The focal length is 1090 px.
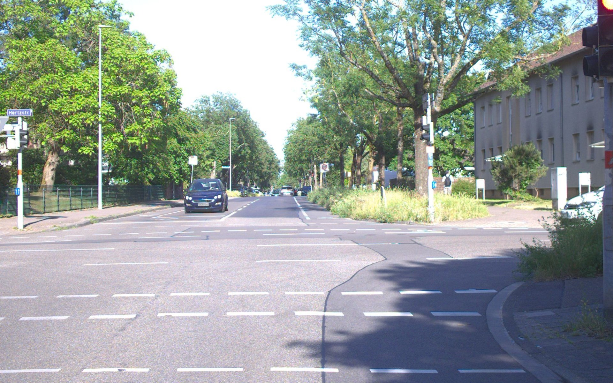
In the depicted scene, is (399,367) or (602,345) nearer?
(399,367)

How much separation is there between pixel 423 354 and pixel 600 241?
6370 mm

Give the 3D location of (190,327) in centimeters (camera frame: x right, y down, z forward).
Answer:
(-110, 134, 1051)

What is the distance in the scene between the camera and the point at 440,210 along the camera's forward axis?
32875 millimetres

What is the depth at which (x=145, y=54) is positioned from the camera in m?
52.9

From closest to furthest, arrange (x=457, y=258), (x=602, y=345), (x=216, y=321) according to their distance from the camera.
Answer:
(x=602, y=345)
(x=216, y=321)
(x=457, y=258)

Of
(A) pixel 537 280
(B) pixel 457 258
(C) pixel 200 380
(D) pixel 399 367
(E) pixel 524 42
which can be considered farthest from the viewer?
(E) pixel 524 42

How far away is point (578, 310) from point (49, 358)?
18.5 ft

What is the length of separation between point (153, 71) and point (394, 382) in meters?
46.2

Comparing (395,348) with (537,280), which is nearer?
(395,348)

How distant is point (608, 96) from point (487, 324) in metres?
41.1

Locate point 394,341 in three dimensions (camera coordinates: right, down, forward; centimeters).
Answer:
(81, 137, 980)

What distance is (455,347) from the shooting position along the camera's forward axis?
957 centimetres

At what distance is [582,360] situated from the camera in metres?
8.69

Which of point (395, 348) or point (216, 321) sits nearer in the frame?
point (395, 348)

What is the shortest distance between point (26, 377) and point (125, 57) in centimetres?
4974

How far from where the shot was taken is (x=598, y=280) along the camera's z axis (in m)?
13.8

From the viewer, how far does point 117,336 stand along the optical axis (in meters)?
10.0

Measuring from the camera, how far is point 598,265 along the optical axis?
14000 mm

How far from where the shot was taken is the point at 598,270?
13.9 metres

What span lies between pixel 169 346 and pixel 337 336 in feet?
5.19

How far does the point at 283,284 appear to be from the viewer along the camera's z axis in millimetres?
14523

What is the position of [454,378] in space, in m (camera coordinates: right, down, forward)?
(1.11, 1.40, 8.08)
